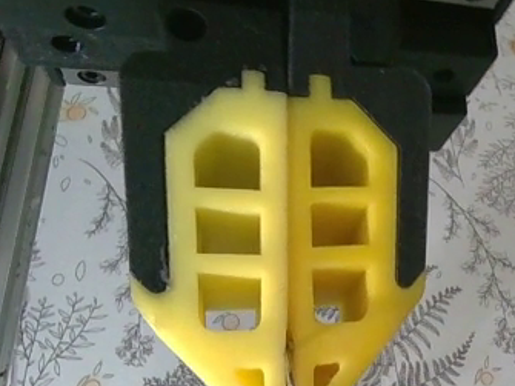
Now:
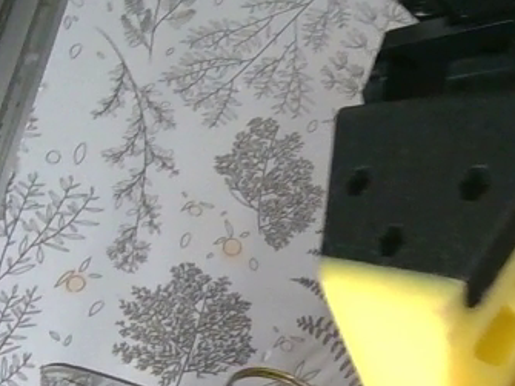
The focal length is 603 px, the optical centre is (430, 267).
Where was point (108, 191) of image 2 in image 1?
[109, 297]
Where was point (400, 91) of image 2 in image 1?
moved
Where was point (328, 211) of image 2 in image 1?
moved
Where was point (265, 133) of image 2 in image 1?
hidden
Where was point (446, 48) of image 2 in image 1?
moved
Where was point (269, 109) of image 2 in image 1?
hidden
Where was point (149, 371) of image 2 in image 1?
out of view
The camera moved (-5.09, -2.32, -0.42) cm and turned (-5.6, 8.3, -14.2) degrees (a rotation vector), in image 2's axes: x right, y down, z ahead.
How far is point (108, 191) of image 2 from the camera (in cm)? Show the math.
In image 1: (109, 297)
Lens distortion: small
Corrected for the turn = (109, 297) rotated by (5.6, -8.3, 14.2) degrees = (-5, 139)
Shift in x = -5 - 108 = -113 px
Pixels from centre = -5 - 430 = -435 px
Depth = (focal length · move right - pixels from centre · move ahead) / shift = (603 · (-5.09) - (-435) · (-0.42)) / (-113) = (-3069.27 - 182.7) / (-113) = -3251.97 / (-113) = 28.8 cm
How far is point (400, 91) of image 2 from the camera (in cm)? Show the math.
In image 1: it moved, so can't triangulate
Depth ≈ 12.6 cm
